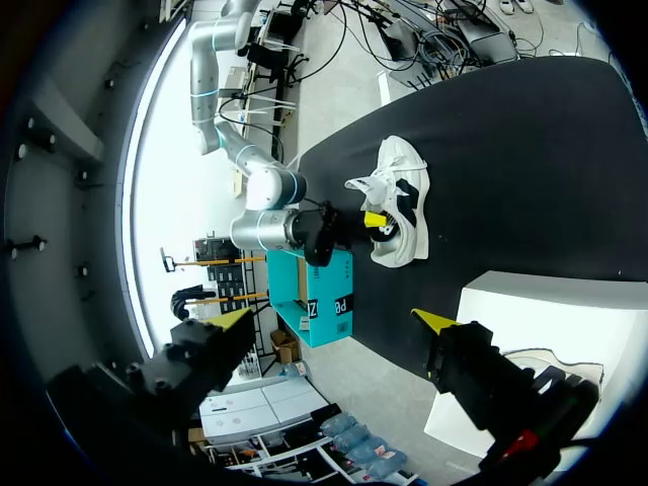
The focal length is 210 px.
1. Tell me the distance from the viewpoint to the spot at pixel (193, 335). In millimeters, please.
Approx. 64 millimeters
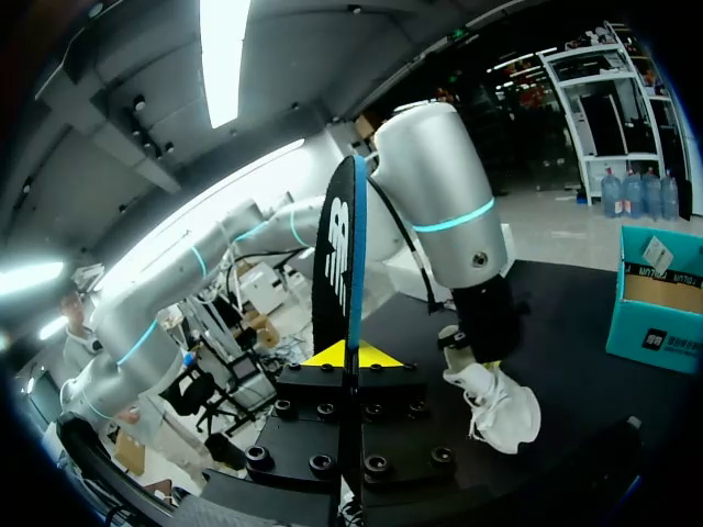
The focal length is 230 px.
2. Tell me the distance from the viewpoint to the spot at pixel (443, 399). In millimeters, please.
Approx. 428 millimeters
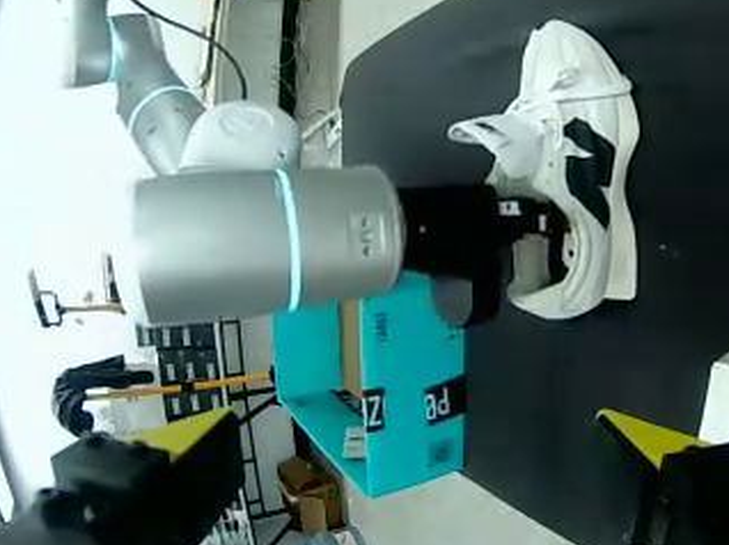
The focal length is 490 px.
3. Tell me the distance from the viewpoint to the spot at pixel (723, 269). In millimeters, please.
Approx. 317 millimeters
